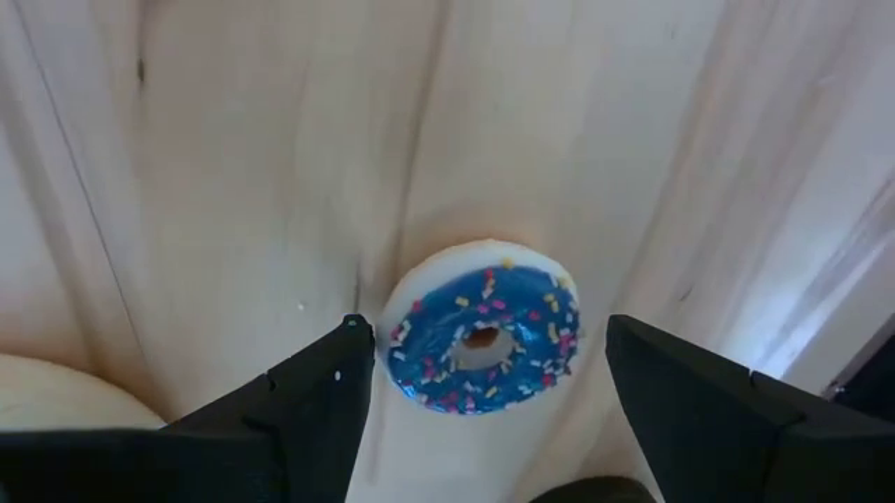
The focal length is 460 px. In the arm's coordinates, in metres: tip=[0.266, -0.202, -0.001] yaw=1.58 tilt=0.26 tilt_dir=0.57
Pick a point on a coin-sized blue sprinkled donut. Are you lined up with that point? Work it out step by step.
Coin-sized blue sprinkled donut: at (525, 348)
Where the gripper would land: (491, 330)
Error right in the image ≈ 0.006 m
Error up in the image ≈ 0.001 m
Image right, in the arm's axes = (cos(yaw), sin(yaw)) = (cos(1.58), sin(1.58)) = (-0.009, 1.000)
Image up, in the arm's axes = (-sin(yaw), cos(yaw)) = (-1.000, -0.009)
Move = error right × image right + error up × image up = 0.006 × (-0.009, 1.000) + 0.001 × (-1.000, -0.009) = (-0.001, 0.006) m
Target = tip + move = (0.266, -0.202) + (-0.001, 0.006) = (0.265, -0.196) m
Distance to move = √((-0.001)² + 0.006²) = 0.006 m
Lined up (within 0.02 m)? 0.006 < 0.02, so yes
